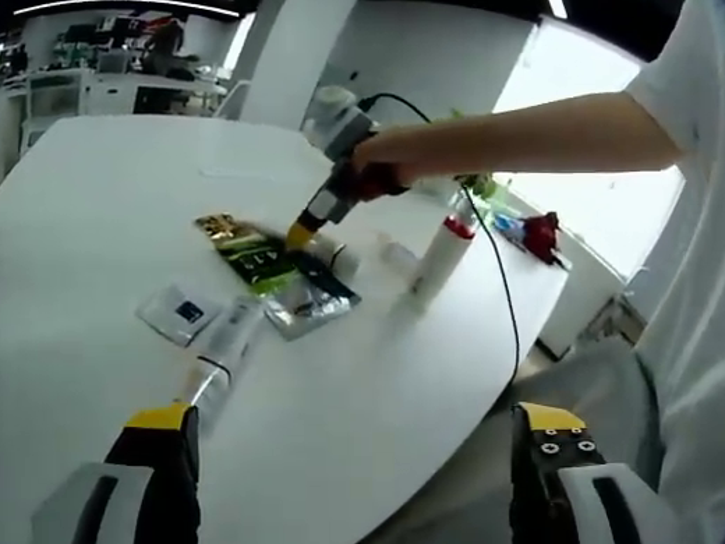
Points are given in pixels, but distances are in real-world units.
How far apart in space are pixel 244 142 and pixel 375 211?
0.45m

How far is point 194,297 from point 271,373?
0.360 feet

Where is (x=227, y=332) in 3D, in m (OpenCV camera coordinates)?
(-0.106, 0.048, 0.212)

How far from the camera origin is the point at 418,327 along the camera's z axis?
0.37 meters

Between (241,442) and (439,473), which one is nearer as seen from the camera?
(241,442)

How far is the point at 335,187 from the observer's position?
0.31 m

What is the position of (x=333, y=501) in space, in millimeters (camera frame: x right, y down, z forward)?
(-19, 161, 161)

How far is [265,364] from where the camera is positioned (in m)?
0.24

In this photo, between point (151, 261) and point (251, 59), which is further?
point (251, 59)

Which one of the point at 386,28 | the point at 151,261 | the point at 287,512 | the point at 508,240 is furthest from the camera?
the point at 386,28

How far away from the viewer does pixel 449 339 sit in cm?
37.5

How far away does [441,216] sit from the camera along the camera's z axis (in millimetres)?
881

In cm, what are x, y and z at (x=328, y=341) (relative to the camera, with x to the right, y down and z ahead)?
(-3.4, 6.9, 29.1)

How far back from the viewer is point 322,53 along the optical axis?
241.5 cm

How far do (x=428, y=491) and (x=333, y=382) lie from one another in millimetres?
133

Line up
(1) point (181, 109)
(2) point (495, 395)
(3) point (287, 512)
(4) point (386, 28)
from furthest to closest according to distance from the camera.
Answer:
(1) point (181, 109), (4) point (386, 28), (2) point (495, 395), (3) point (287, 512)

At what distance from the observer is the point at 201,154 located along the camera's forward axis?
1.856 feet

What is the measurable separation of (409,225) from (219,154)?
1.591 ft

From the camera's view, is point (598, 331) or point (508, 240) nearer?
point (508, 240)

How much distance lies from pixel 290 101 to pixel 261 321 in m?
3.03

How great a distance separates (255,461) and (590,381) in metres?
0.33

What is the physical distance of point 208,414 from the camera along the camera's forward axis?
176mm

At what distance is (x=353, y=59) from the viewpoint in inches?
116.60
